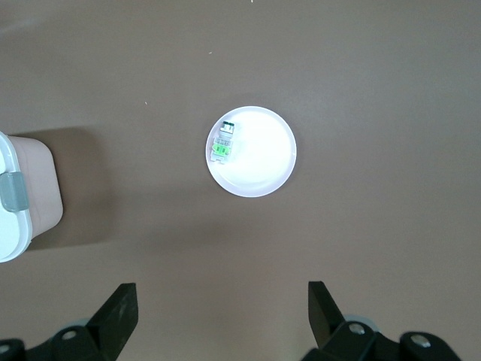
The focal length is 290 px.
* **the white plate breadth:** 7.2in
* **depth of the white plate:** 23.9in
